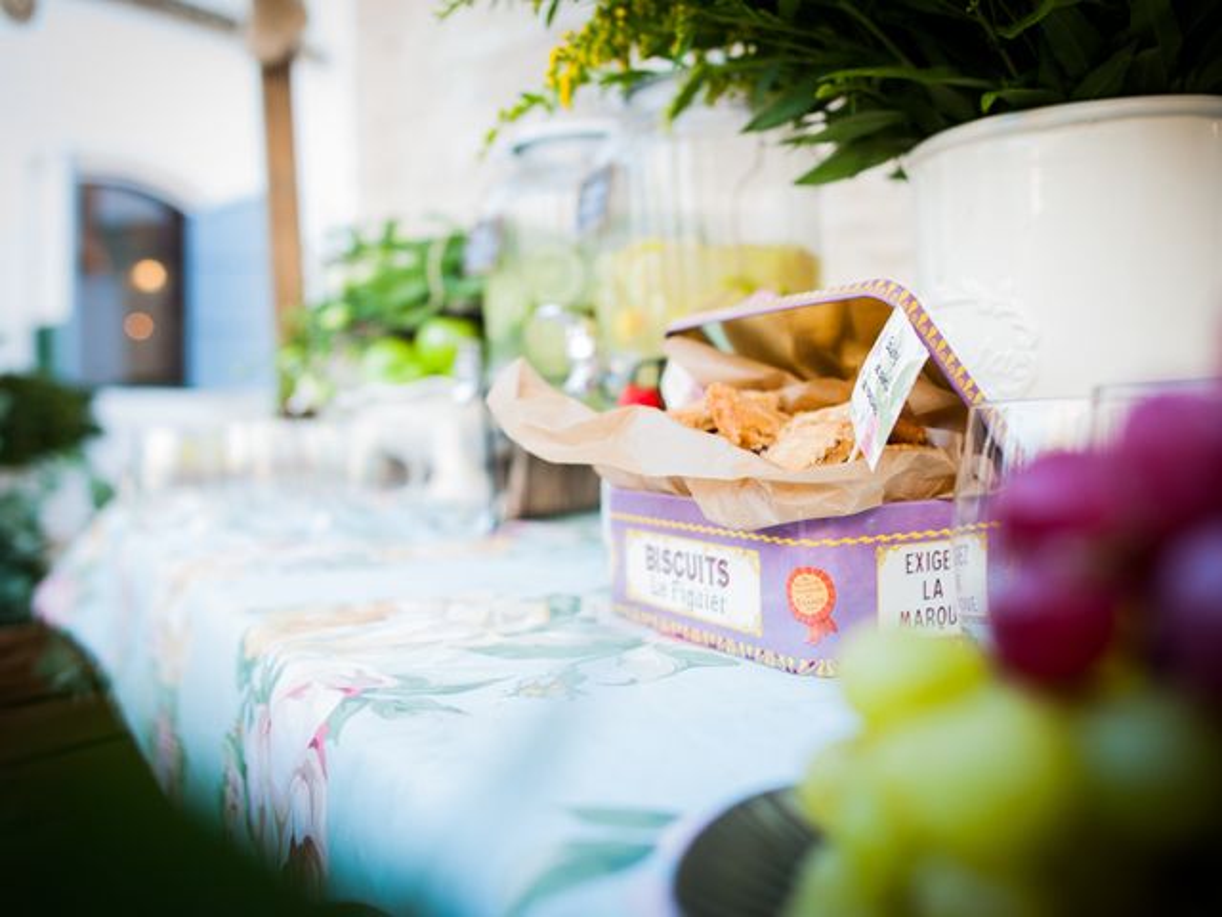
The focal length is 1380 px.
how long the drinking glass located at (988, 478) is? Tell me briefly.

The estimate for the length of the drinking glass located at (988, 478) is 10cm.

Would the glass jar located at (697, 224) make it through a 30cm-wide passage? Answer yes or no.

yes

